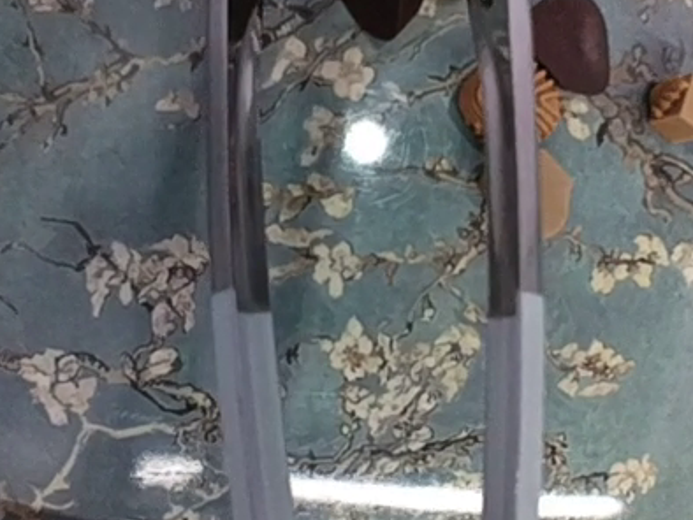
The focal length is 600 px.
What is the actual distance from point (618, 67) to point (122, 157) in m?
0.166

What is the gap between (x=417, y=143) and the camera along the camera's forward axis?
0.178 m

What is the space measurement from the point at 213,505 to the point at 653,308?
169 millimetres

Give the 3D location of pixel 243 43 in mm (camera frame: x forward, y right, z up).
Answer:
(71, -13, 27)

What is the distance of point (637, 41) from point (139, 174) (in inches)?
6.87

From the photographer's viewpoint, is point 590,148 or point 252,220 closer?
point 252,220

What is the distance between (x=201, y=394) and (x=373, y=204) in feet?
0.253

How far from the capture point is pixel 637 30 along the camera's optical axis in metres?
0.189

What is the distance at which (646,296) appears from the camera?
0.199m

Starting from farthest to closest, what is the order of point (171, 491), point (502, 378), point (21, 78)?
point (171, 491), point (21, 78), point (502, 378)

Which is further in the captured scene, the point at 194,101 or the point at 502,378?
the point at 194,101

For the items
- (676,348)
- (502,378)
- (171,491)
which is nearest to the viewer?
(502,378)

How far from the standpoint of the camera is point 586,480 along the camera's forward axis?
0.666 feet

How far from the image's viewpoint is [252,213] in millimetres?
66

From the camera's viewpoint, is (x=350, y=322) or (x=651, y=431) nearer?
(x=350, y=322)

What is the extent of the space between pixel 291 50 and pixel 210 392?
10.5 cm

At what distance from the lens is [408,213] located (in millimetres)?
180

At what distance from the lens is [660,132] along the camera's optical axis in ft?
0.633

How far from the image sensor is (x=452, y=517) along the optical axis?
0.638 ft

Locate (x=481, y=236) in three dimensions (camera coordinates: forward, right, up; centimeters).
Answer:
(18.5, 4.2, 0.7)

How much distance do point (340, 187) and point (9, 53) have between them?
4.35 inches

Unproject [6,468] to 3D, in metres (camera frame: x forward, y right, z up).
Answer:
(0.166, -0.112, -0.067)

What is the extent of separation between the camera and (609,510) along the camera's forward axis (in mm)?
207
